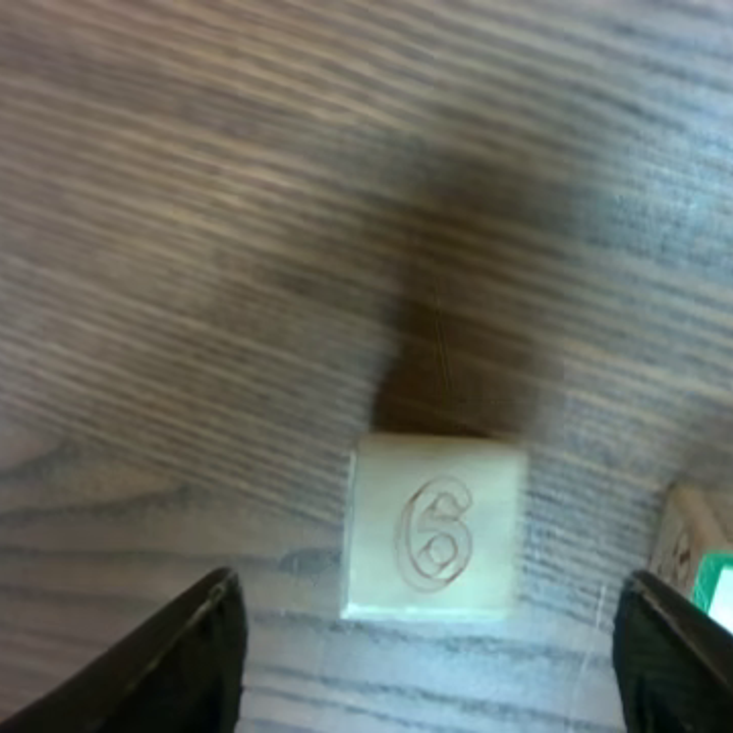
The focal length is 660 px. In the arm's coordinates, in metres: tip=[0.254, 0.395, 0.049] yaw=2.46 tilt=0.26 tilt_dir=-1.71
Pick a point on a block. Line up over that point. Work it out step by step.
Block: at (436, 495)
Going straight down, the gripper lands at: (447, 528)
Offset right in the picture ~ -0.003 m
Offset up in the picture ~ 0.005 m
Picture right, in the arm's axes = (cos(yaw), sin(yaw)) = (cos(2.46), sin(2.46)) = (-0.777, 0.630)
Picture up, in the arm's axes = (-sin(yaw), cos(yaw)) = (-0.630, -0.777)
Move = offset right * picture right + offset up * picture up = -0.003 * (-0.777, 0.630) + 0.005 * (-0.630, -0.777) = (-0.001, -0.006) m
Target = tip + move = (0.254, 0.395) + (-0.001, -0.006) = (0.253, 0.389) m
Distance to move = sqrt((-0.001)**2 + (-0.006)**2) = 0.006 m
Lined up to begin with (within 0.02 m)? 0.006 < 0.02, so yes
